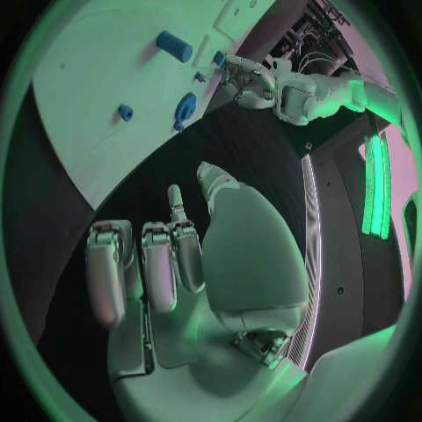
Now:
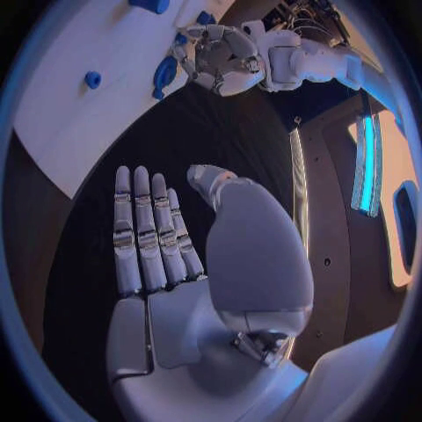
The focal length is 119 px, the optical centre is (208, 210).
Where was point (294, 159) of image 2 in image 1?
[306, 186]
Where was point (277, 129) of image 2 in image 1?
[289, 157]
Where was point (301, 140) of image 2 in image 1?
[313, 166]
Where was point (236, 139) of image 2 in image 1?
[249, 168]
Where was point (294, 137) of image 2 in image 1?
[305, 164]
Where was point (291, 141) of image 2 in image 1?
[303, 168]
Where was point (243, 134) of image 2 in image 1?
[255, 163]
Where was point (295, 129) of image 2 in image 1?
[307, 155]
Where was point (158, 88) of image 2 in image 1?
[179, 121]
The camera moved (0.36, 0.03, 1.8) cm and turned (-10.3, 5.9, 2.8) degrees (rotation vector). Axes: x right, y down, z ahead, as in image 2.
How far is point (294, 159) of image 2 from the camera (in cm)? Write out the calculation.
Same point in image 1: (306, 186)
Lens distortion: too large to triangulate
Depth by eye ≈ 210.4 cm
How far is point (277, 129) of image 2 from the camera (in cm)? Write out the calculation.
Same point in image 1: (289, 157)
Lens distortion: too large to triangulate
Depth by eye ≈ 172.6 cm
